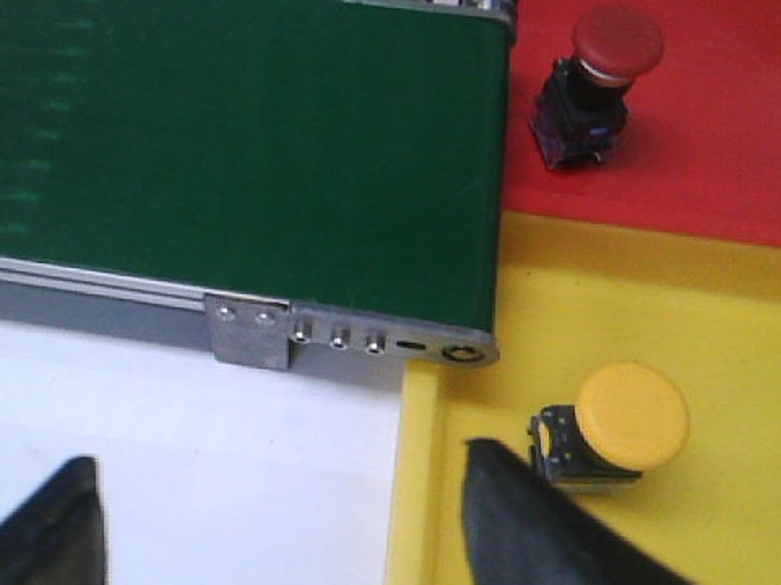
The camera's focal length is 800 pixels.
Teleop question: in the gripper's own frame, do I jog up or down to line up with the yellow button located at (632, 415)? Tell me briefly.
Move the gripper down.
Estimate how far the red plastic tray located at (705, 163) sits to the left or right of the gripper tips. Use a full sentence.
The TCP must translate sideways to align with the red plastic tray located at (705, 163), by 21.2 centimetres to the right.
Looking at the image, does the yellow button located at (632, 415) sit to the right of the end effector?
yep
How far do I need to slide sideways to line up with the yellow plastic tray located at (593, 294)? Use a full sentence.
The left-right offset of the yellow plastic tray located at (593, 294) with respect to the end effector is 14.5 centimetres to the right.
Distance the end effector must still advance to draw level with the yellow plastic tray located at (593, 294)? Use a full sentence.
Looking down the gripper's axis, the fingertips are behind the yellow plastic tray located at (593, 294) by 25.7 centimetres.
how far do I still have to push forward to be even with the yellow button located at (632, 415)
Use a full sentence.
To be level with the yellow button located at (632, 415), the gripper must still advance 14.6 centimetres.
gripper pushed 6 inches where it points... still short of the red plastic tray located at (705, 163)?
yep
